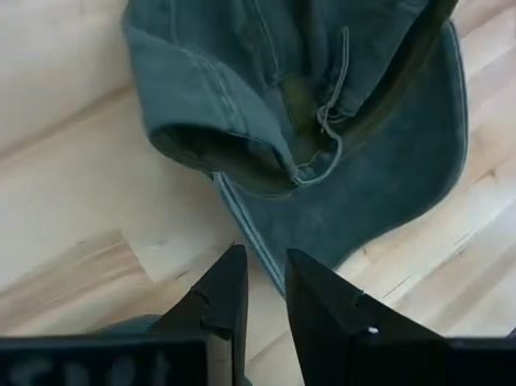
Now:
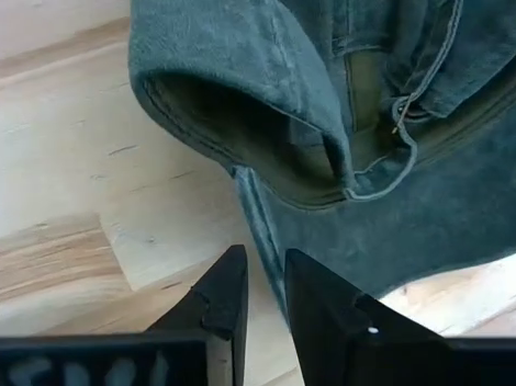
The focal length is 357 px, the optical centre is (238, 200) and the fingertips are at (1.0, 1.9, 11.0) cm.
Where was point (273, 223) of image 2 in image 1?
[246, 209]
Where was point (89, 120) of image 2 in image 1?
[103, 160]
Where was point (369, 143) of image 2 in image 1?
[310, 141]
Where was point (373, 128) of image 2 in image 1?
[310, 130]
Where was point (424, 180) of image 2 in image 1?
[356, 161]
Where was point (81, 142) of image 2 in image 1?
[100, 177]
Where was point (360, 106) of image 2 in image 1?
[297, 117]
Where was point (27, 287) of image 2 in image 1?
[76, 292]
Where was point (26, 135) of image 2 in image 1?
[61, 178]
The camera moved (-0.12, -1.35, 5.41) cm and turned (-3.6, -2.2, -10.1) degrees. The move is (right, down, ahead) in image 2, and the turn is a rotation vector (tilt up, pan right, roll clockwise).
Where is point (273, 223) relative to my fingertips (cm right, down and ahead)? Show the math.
Same point in image 1: (246, 209)
Lens distortion: small
Without the rotation = (246, 209) rotated by (3.6, 2.2, 10.1) degrees = (260, 189)
Parallax in y = 189 − 223 = -34 px
Pixels from centre = 189 − 200 = -11 px
Depth = (focal length × move down − pixels from centre × move ahead) / parallax = (357 × (-1.35) − (-11) × 5.41) / (-34) = (-481.95 − (-59.51)) / (-34) = -422.44 / (-34) = 12.4 cm
Right of the camera = (x − centre x) × depth / focal length = (273 − 238) × 12.4 / 357 = 1.2 cm
Down from the camera = (y − centre y) × depth / focal length = (223 − 200) × 12.4 / 357 = 0.8 cm
Offset = (right, down, depth) − fingertips = (1.2, 0.8, 12.4) − (1.0, 1.9, 11.0) = (0.2, -1.1, 1.4) cm
Between the fingers? no
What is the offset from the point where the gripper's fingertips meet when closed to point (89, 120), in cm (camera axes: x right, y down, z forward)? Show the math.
Same point in image 1: (103, 160)
Lens distortion: small
Without the rotation = (103, 160) rotated by (3.6, 2.2, 10.1) degrees = (128, 116)
Parallax in x = 128 − 89 = 39 px
Pixels from centre = 128 − 238 = -110 px
Depth = (focal length × move right − pixels from centre × move ahead) / parallax = (357 × (-0.12) − (-110) × 5.41) / 39 = (-42.84 − (-595.1)) / 39 = 552.26 / 39 = 14.2 cm
Right of the camera = (x − centre x) × depth / focal length = (89 − 238) × 14.2 / 357 = -5.9 cm
Down from the camera = (y − centre y) × depth / focal length = (120 − 200) × 14.2 / 357 = -3.2 cm
Offset = (right, down, depth) − fingertips = (-5.9, -3.2, 14.2) − (1.0, 1.9, 11.0) = (-6.9, -5.1, 3.2) cm
Between the fingers? no
